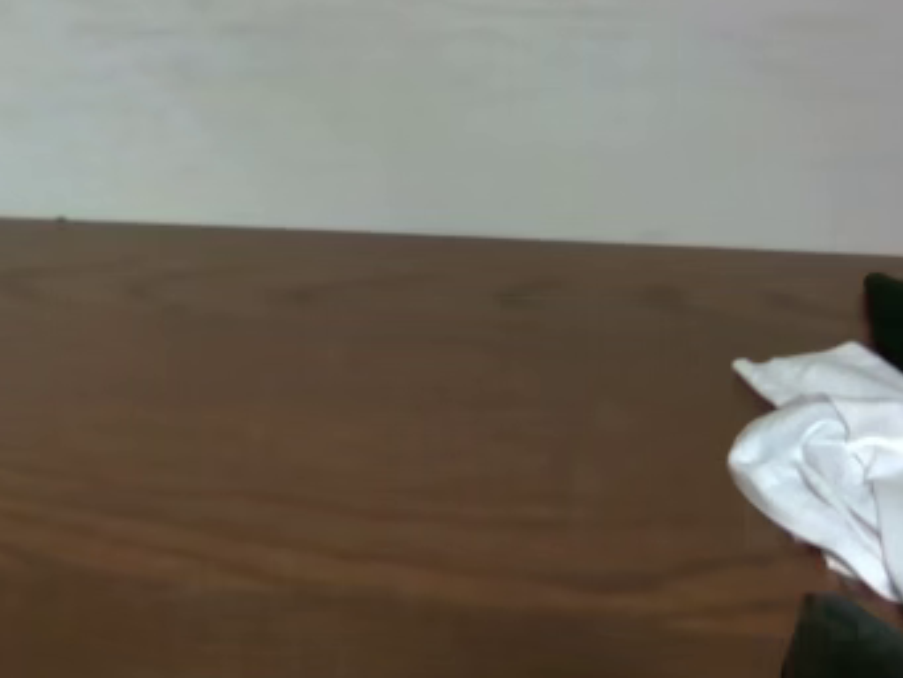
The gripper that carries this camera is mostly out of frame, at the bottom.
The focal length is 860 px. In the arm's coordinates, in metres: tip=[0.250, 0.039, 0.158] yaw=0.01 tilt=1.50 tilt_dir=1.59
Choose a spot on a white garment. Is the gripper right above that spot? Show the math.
White garment: pixel (891, 475)
Going straight down, the gripper lands: below the picture
Offset right in the picture ~ 0.208 m
Offset up in the picture ~ 0.220 m
Picture right, in the arm's axes = (cos(yaw), sin(yaw)) = (cos(0.01), sin(0.01)) = (1.000, 0.010)
Picture up, in the arm's axes = (-sin(yaw), cos(yaw)) = (-0.010, 1.000)
Move = offset right * picture right + offset up * picture up = 0.208 * (1.000, 0.010) + 0.220 * (-0.010, 1.000) = (0.206, 0.222) m
New position = tip + move = (0.250, 0.039) + (0.206, 0.222) = (0.456, 0.261) m
Length of the move = sqrt(0.206**2 + 0.222**2) = 0.303 m
Lined up (within 0.02 m)? 0.303 >= 0.02, so no
